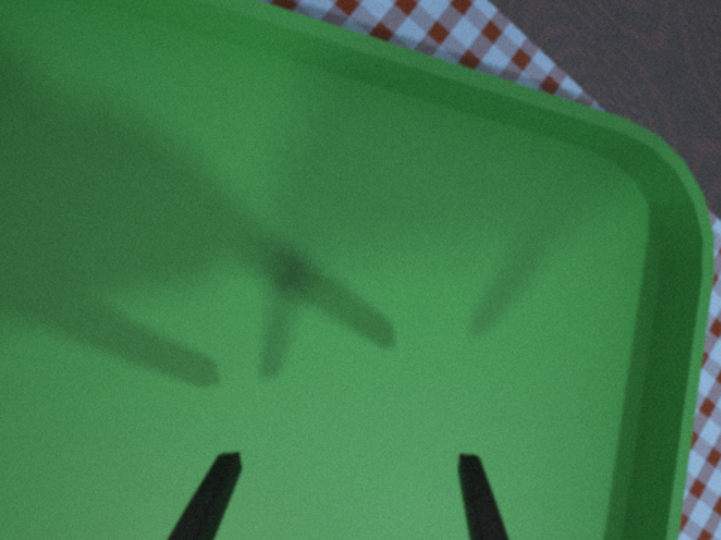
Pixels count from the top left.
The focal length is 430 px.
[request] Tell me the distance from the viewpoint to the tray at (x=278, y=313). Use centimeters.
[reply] 15.5 cm.
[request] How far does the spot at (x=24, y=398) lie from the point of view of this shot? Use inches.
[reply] 5.6 in.
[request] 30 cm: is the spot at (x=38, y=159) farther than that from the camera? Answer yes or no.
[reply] No.
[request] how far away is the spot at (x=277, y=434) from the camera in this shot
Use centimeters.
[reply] 15.4 cm.
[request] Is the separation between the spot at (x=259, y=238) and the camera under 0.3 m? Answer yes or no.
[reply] Yes.
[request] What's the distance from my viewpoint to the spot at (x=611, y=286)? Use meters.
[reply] 0.175 m.
